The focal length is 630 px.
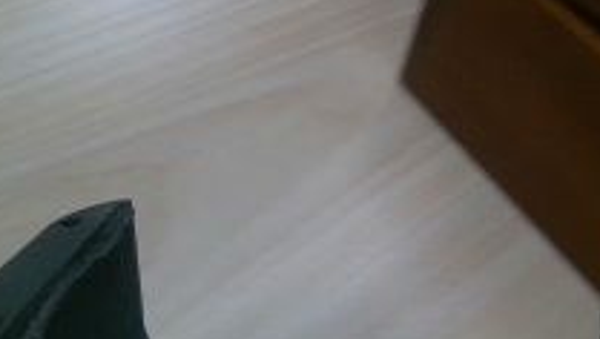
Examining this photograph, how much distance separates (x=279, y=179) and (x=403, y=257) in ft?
0.12

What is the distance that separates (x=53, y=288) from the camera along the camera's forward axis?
7.0 centimetres

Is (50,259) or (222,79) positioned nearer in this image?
(50,259)

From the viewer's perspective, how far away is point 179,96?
169mm

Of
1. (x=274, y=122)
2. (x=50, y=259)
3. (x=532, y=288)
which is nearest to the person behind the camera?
(x=50, y=259)

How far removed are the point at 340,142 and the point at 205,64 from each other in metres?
0.04

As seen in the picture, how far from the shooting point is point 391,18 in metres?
0.20

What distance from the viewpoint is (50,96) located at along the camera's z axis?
0.17 meters

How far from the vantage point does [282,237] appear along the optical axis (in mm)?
149

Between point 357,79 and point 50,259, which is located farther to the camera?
point 357,79

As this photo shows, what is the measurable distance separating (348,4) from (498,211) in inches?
3.24

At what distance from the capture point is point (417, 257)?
149 mm

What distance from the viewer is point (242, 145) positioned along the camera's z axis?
163mm

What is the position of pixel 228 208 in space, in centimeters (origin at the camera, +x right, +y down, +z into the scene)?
(-1.7, 0.9, 15.1)

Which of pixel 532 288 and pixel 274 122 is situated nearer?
pixel 532 288

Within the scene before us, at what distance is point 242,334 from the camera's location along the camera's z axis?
0.13 m

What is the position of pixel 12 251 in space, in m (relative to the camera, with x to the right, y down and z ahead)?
(-0.064, 0.018, 0.139)

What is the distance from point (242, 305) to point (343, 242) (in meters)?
0.03

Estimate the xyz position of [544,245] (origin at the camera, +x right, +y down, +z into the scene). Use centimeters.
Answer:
(6.1, 1.9, 15.5)

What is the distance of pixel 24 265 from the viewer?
73 millimetres

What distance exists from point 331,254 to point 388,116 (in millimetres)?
47

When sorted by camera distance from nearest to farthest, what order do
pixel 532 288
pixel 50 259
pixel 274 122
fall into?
pixel 50 259 → pixel 532 288 → pixel 274 122

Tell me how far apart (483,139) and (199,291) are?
82mm
